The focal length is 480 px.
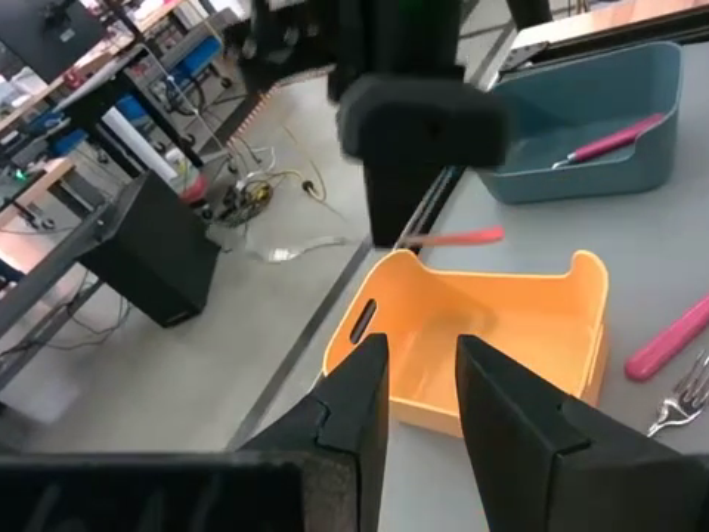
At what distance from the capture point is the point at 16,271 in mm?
2627

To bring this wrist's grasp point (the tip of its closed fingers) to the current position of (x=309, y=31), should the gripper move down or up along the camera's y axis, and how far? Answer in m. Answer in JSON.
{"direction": "up", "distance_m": 0.120}

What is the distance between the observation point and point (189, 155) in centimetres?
346.0

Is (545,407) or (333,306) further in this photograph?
(333,306)

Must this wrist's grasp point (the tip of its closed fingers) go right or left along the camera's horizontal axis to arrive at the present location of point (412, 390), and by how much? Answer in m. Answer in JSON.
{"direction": "right", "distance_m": 0.036}

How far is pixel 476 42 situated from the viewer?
293.1 cm

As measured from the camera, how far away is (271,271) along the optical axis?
7.731ft

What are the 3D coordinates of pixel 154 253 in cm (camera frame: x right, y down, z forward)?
(-93.3, -5.8, 228.4)

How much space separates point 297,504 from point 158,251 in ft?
8.097

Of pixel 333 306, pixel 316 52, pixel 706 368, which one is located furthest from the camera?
pixel 333 306

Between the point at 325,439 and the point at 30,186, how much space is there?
2.748m

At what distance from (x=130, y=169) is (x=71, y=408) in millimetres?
1545

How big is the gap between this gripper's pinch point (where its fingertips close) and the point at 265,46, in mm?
158

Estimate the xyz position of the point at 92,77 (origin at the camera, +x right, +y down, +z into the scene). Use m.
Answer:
(-1.585, -1.141, 2.969)

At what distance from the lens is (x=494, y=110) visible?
164 millimetres

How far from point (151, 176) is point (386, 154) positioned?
2.615 meters

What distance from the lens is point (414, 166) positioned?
172 mm

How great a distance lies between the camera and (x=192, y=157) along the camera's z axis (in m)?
3.464

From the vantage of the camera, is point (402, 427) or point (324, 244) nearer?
point (402, 427)

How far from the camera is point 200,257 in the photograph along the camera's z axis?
2607mm

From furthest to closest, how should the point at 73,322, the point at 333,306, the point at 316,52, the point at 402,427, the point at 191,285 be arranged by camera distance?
the point at 73,322, the point at 191,285, the point at 333,306, the point at 402,427, the point at 316,52

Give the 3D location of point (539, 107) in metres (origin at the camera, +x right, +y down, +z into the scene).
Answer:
(0.217, -0.186, 0.549)

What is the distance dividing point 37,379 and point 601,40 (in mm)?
3315

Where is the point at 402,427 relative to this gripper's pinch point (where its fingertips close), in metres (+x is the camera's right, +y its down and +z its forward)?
(0.025, 0.118, 0.296)

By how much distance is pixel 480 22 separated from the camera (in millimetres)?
3085

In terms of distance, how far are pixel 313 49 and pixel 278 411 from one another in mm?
1620

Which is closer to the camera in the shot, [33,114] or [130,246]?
[130,246]
